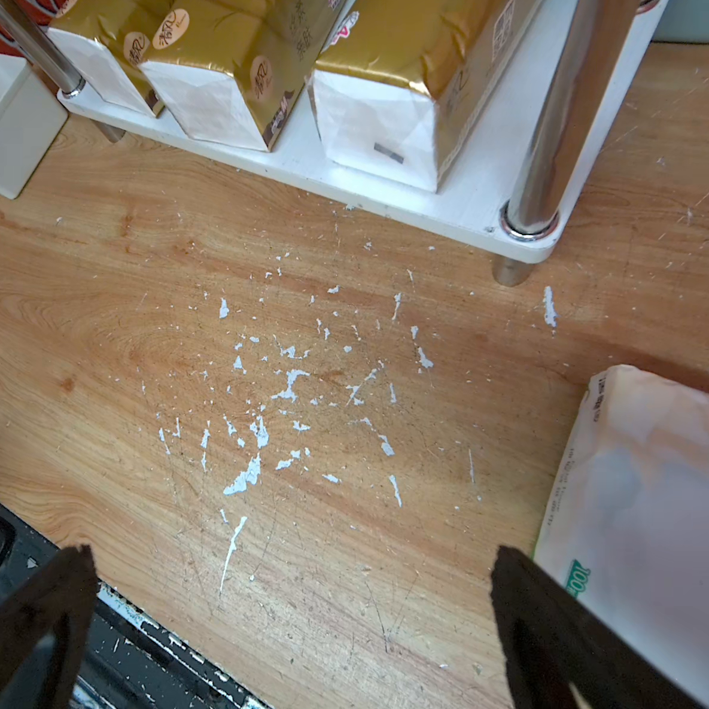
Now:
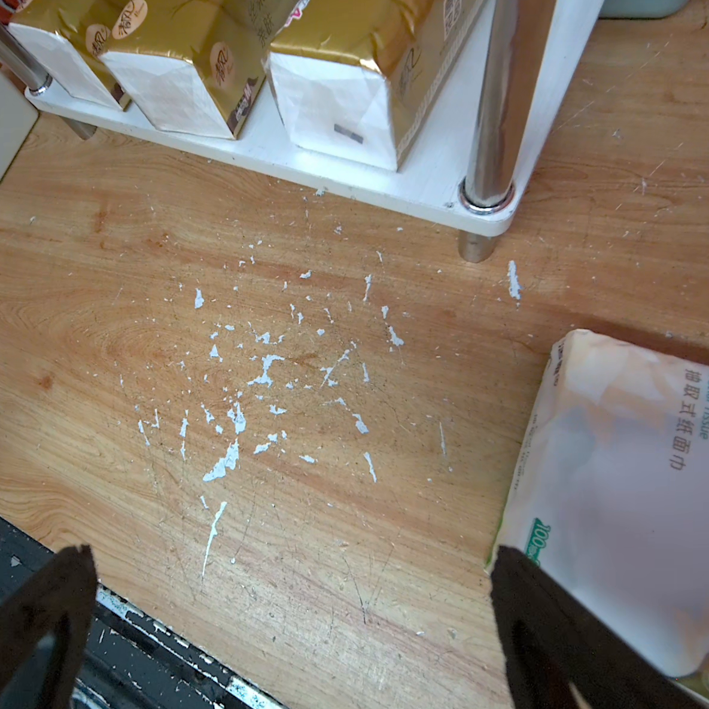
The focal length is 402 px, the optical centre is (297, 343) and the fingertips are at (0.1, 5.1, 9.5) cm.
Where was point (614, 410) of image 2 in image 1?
[660, 452]
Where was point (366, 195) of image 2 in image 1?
[402, 214]
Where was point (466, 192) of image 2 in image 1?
[509, 217]
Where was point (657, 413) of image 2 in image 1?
[707, 458]
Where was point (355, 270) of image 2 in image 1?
[385, 287]
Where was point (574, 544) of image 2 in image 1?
[616, 590]
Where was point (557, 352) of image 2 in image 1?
[598, 385]
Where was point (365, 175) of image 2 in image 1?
[403, 195]
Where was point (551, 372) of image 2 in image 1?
[590, 406]
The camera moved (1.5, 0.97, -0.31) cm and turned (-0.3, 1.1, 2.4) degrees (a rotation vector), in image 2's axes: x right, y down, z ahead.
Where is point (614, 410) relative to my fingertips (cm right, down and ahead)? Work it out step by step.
In image 1: (660, 452)
Lens distortion: small
Without the rotation = (660, 452) rotated by (0.3, -1.1, -2.4) degrees = (650, 433)
Shift in x = 650 - 614 = 36 px
Pixels from centre = 650 - 297 = 353 px
Depth = (focal length · move right - pixels from centre · move ahead) / shift = (402 · 1.5 - 353 · (-0.31)) / 36 = (603 - (-109.43)) / 36 = 712.43 / 36 = 19.8 cm
Right of the camera ≈ 15.6 cm
Down from the camera ≈ 3.1 cm
Offset = (right, down, depth) - fingertips = (15.6, 3.1, 19.8) - (0.1, 5.1, 9.5) = (15.5, -2.0, 10.3) cm
Is that point where the fingertips would close? no
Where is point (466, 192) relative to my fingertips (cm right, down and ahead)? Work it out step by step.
In image 1: (509, 217)
Lens distortion: small
Without the rotation = (509, 217) rotated by (0.3, -1.1, -2.4) degrees = (494, 207)
Shift in x = 494 - 466 = 28 px
Pixels from centre = 494 - 297 = 197 px
Depth = (focal length · move right - pixels from centre · move ahead) / shift = (402 · 1.5 - 197 · (-0.31)) / 28 = (603 - (-61.07)) / 28 = 664.07 / 28 = 23.7 cm
Right of the camera ≈ 10.0 cm
Down from the camera ≈ -8.3 cm
Offset = (right, down, depth) - fingertips = (10.0, -8.3, 23.7) - (0.1, 5.1, 9.5) = (9.9, -13.4, 14.2) cm
Is that point where the fingertips would close? no
